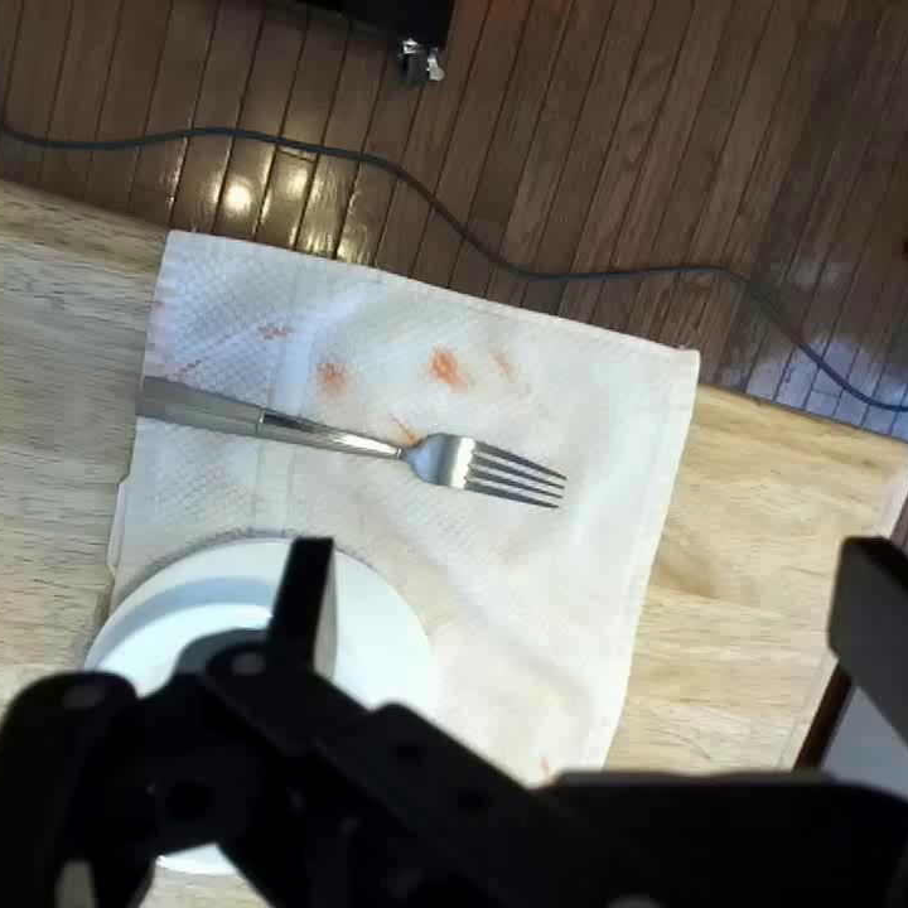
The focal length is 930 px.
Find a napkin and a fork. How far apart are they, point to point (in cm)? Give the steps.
Napkin: pixel (325, 338), depth: about 43.2 cm
Fork: pixel (454, 462), depth: about 44.5 cm
Gap across the image: about 8.4 cm
Depth gap = 44.5 - 43.2 = 1.3 cm
Total distance = sqrt(gap across the image^2 + depth gap^2) = sqrt(8.4^2 + 1.3^2) = 8.5 cm
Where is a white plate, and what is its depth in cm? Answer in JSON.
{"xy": [208, 594], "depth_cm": 41.7}
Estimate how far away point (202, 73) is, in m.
1.25
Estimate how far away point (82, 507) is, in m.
0.43
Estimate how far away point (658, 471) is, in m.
0.49
